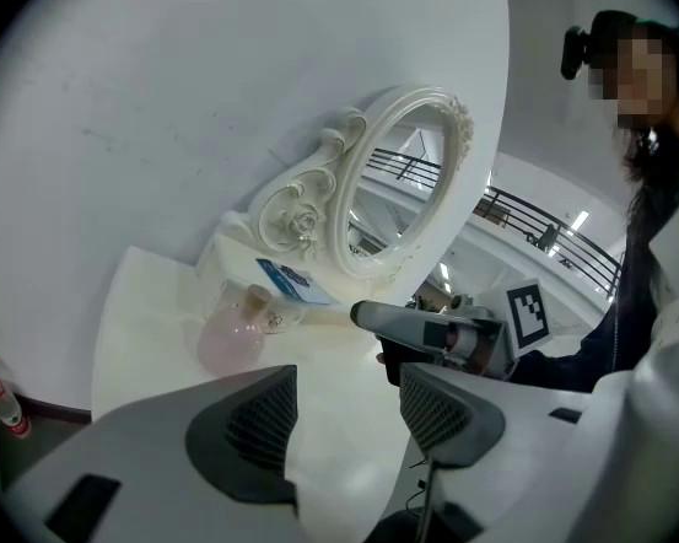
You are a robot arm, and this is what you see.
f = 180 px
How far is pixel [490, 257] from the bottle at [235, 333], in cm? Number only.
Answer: 358.2
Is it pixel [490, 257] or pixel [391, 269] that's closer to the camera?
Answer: pixel [391, 269]
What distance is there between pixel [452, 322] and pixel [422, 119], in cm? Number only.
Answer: 58.0
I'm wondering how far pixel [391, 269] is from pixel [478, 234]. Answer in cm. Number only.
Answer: 282.2
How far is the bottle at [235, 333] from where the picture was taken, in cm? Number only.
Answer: 18.4
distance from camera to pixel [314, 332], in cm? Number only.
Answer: 41.6
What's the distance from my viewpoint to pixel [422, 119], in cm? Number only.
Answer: 41.5
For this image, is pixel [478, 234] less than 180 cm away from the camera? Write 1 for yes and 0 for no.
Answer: 0
